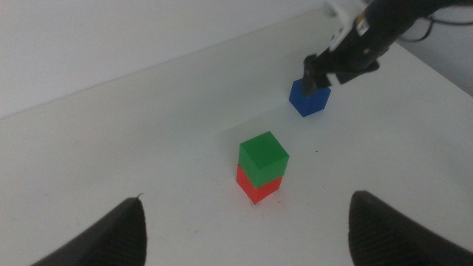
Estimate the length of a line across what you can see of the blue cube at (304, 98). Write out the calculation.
Actual size ≈ 6.8 cm
Edge pixels: (291, 94), (325, 105)
Apparent size = √((325 - 291)² + (105 - 94)²) = 36 px
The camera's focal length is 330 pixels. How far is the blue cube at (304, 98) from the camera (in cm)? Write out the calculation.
Distance from the camera = focal length × actual size / apparent size = 330 × 6.8 / 36 = 62.3 cm
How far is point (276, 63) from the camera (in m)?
0.737
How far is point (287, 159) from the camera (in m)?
0.463
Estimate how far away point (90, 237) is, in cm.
8.8
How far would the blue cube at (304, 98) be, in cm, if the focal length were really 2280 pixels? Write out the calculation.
Distance from the camera = focal length × actual size / apparent size = 2280 × 6.8 / 36 = 430.7 cm
